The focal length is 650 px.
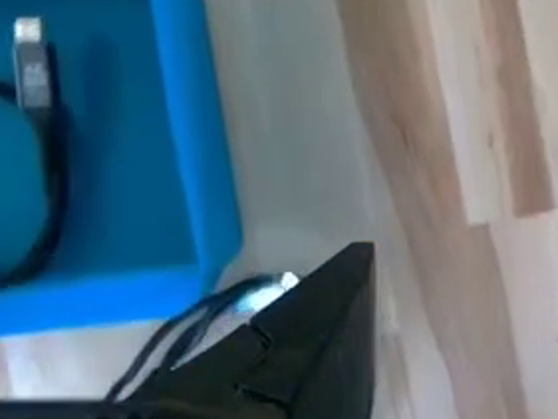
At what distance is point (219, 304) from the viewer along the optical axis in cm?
34.8

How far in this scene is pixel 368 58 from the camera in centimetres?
32.0

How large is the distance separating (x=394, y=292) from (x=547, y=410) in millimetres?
98

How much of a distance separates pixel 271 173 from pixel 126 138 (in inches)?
3.21

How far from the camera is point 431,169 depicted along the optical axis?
31.6 centimetres

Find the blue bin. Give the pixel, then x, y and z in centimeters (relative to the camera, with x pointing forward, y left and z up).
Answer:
[185,110], at (29.0, 3.9, 4.3)

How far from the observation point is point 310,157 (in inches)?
13.19

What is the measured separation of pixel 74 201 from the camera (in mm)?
378

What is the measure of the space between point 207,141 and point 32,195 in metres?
0.12

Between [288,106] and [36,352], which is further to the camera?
[36,352]

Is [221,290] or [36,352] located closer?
[221,290]

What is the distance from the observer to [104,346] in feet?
1.25

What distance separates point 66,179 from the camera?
37.3cm

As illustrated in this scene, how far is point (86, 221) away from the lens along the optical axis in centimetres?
37.7

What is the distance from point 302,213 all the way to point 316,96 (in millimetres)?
61

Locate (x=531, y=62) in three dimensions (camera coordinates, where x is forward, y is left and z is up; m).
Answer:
(0.294, -0.122, 0.072)

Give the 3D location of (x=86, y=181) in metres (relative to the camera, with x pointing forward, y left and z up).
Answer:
(0.374, 0.101, 0.016)

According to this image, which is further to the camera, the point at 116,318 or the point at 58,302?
the point at 58,302
